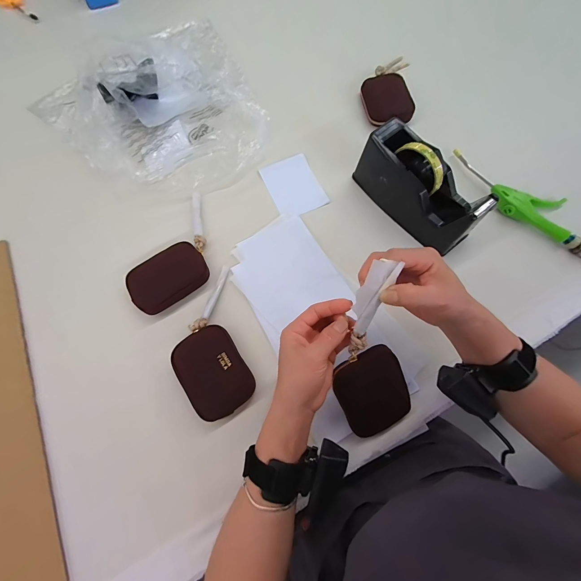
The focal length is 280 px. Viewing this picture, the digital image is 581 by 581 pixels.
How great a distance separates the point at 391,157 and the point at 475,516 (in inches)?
16.30

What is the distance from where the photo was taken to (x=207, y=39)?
1.930 ft

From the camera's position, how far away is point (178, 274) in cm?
41.7

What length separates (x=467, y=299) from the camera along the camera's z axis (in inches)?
10.88

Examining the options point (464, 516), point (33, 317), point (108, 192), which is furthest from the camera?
point (108, 192)

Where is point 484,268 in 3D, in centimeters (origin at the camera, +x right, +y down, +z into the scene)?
(33.9, -4.0, 49.1)

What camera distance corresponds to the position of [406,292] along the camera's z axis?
26.1 centimetres

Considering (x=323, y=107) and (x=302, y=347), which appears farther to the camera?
(x=323, y=107)

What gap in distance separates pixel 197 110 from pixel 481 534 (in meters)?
0.692

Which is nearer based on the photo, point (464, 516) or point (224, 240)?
point (464, 516)

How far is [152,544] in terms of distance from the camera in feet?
1.113

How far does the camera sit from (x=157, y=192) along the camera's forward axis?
1.568 feet

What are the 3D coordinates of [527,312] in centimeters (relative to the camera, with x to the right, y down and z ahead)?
(40.2, 3.8, 47.9)

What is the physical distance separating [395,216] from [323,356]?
0.292 m

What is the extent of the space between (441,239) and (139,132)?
0.554m

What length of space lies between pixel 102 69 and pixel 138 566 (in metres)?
0.800

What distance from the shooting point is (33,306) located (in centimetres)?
40.7

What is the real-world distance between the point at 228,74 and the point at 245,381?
1.944 feet

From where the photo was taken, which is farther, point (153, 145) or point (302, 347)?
point (153, 145)

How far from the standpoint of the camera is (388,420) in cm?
35.2

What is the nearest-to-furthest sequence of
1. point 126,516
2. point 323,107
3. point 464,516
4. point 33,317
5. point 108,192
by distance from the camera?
1. point 464,516
2. point 126,516
3. point 33,317
4. point 108,192
5. point 323,107

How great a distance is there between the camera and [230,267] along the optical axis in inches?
17.08

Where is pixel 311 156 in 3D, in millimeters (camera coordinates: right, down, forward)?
(38, -249, 511)
